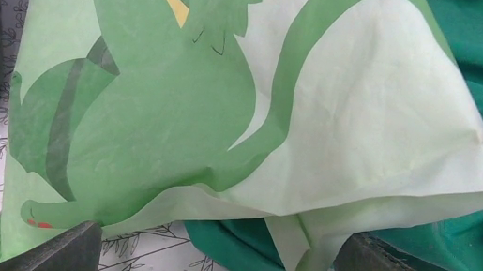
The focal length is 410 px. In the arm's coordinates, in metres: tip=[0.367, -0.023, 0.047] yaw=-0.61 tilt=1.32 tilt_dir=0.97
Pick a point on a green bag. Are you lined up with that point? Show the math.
Green bag: at (238, 87)
Where the gripper would land, going straight down: (214, 231)
Offset right in the picture ~ 0.010 m
Offset up in the picture ~ 0.043 m
Picture right, in the arm's axes = (cos(yaw), sin(yaw)) = (cos(-0.61), sin(-0.61)) = (0.820, -0.573)
Picture up, in the arm's axes = (-sin(yaw), cos(yaw)) = (0.573, 0.820)
Move = offset right * picture right + offset up * picture up = 0.010 * (0.820, -0.573) + 0.043 * (0.573, 0.820) = (0.033, 0.030) m
Goal = tip + move = (0.367, -0.023) + (0.033, 0.030) = (0.400, 0.007) m
Length of the move = sqrt(0.033**2 + 0.030**2) = 0.045 m
Lined up (within 0.02 m)? 0.045 >= 0.02, so no
